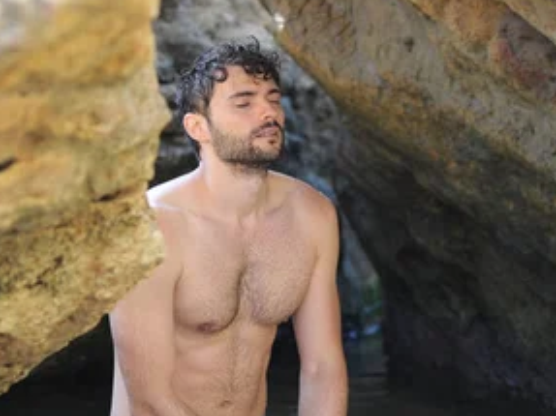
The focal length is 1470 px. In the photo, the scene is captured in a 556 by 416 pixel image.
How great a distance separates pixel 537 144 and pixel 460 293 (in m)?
2.23

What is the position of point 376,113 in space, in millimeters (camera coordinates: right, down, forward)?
(455, -437, 6749)

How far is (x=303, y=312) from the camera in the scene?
519 cm

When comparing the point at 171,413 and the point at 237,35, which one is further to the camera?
the point at 237,35

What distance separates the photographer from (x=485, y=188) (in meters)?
6.62

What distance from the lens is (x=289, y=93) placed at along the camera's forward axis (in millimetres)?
9226

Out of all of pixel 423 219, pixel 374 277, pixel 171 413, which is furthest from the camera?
pixel 374 277

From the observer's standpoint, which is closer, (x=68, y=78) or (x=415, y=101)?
(x=68, y=78)

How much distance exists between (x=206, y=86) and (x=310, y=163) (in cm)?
432

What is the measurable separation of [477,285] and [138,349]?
3.27 metres

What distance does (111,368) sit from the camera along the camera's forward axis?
8965mm

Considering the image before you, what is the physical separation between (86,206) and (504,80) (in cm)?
284

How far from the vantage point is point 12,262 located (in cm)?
333

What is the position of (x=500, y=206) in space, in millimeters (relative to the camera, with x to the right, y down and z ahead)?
(1013, -9, 6650)

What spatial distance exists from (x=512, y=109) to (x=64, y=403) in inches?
138

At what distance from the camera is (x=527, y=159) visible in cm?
594

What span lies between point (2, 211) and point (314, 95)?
637cm

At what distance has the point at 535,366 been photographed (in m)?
7.28

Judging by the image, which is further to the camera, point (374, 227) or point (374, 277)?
point (374, 277)

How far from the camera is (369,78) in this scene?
6488mm

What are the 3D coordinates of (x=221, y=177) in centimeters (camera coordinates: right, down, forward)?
(-19, -11, 510)

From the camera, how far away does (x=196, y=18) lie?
27.6ft

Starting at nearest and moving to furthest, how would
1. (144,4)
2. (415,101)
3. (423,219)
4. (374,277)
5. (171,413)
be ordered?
(144,4)
(171,413)
(415,101)
(423,219)
(374,277)
